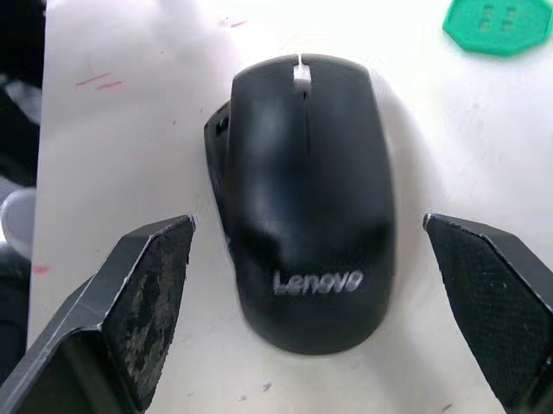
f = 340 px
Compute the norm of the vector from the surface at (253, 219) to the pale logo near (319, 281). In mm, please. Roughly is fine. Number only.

28

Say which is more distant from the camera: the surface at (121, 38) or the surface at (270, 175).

surface at (121, 38)

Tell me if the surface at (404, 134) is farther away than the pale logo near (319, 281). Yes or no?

yes

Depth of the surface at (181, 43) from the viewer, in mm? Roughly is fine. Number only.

206

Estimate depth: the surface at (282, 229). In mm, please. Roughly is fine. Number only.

103

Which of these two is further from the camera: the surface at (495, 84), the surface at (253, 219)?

surface at (495, 84)

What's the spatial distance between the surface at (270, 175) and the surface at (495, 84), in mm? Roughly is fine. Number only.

117

